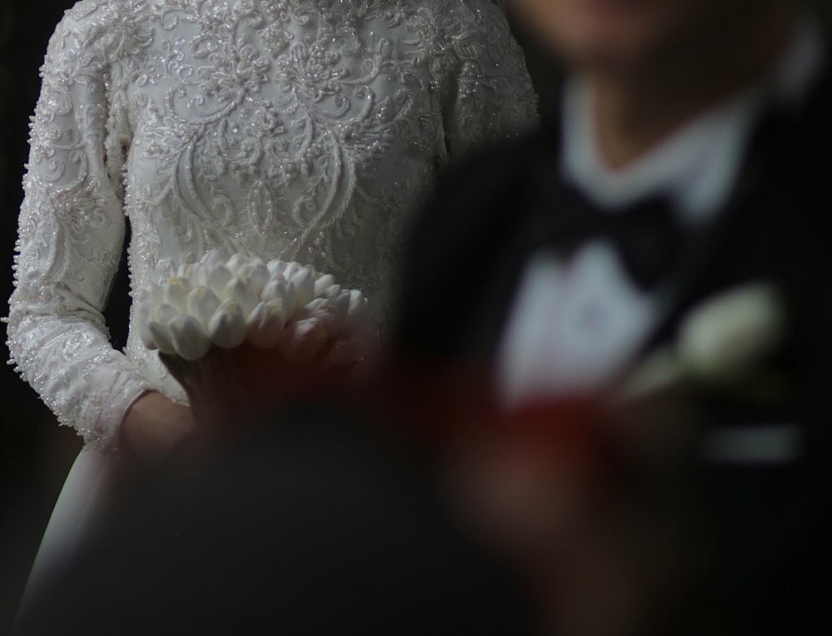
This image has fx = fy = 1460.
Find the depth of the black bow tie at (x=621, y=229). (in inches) 44.7 inches.
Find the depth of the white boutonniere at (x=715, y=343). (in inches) 42.8 inches.
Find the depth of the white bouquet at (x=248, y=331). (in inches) 52.7 inches.
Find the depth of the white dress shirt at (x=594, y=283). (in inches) 44.9 inches.
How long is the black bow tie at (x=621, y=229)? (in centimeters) 11.1 centimeters.
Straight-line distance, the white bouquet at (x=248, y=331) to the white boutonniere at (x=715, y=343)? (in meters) 0.453 meters.
